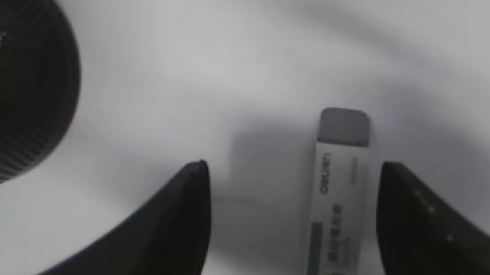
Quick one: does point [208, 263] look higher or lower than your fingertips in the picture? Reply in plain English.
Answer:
In the picture, point [208, 263] appears lower than the fingertips.
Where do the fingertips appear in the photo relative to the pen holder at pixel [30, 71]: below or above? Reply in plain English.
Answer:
In the photo, the fingertips are below the pen holder at pixel [30, 71].
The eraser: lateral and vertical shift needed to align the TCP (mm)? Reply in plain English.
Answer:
You point straight at the eraser after moving 15 mm right and 10 mm down.
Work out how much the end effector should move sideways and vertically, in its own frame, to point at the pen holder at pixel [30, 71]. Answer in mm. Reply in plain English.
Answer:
The in-plane displacement from the gripper axis to the pen holder at pixel [30, 71] amounts to 74 mm left and 30 mm up.
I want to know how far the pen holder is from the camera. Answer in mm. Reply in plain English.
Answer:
Looking through the camera, the pen holder is about 124 mm away.
